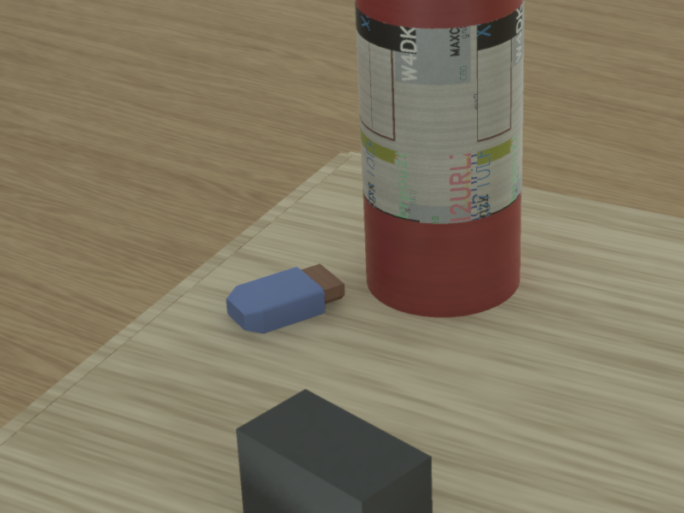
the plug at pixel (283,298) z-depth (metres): 0.60
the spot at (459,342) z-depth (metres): 0.59
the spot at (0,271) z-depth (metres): 2.95
